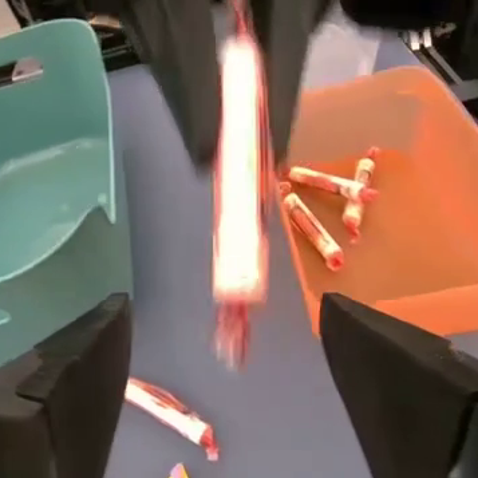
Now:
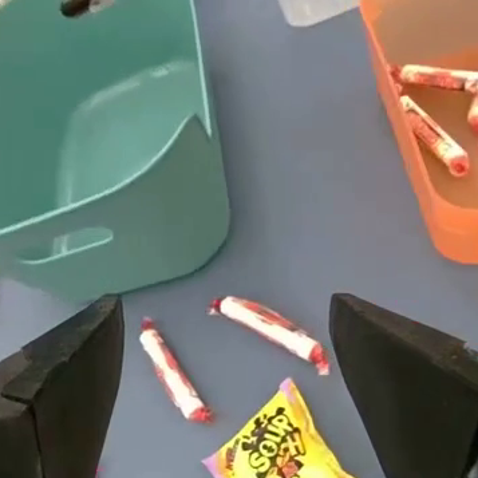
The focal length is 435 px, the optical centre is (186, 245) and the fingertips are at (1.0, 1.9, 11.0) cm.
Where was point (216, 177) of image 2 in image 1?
[119, 259]
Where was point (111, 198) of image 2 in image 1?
[11, 283]
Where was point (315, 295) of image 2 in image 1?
[207, 382]
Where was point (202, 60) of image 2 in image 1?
[113, 143]
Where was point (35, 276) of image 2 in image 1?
out of view
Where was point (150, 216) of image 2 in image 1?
[49, 299]
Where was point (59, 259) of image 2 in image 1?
out of view
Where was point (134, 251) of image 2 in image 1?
[30, 331]
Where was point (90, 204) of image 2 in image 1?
out of view
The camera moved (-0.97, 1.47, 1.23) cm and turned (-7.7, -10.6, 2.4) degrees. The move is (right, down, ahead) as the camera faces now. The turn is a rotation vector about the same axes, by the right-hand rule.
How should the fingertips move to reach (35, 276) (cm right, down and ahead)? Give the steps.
Same point in image 1: out of view, so can't triangulate
Depth ≈ 26.9 cm
Right of the camera = (x − centre x) × depth ÷ focal length = (35 − 186) × 26.9 ÷ 435 = -9.3 cm
Down from the camera = (y − centre y) × depth ÷ focal length = (276 − 245) × 26.9 ÷ 435 = 1.9 cm
From the fingertips = (right, down, depth) − fingertips = (-9.3, 1.9, 26.9) − (1.0, 1.9, 11.0) = (-10.3, 0.0, 15.9) cm
Between the fingers? no
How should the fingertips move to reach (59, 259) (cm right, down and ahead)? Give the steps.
Same point in image 1: out of view, so can't triangulate
Depth ≈ 25.1 cm
Right of the camera = (x − centre x) × depth ÷ focal length = (59 − 186) × 25.1 ÷ 435 = -7.3 cm
Down from the camera = (y − centre y) × depth ÷ focal length = (259 − 245) × 25.1 ÷ 435 = 0.8 cm
From the fingertips = (right, down, depth) − fingertips = (-7.3, 0.8, 25.1) − (1.0, 1.9, 11.0) = (-8.3, -1.1, 14.1) cm
Between the fingers? no
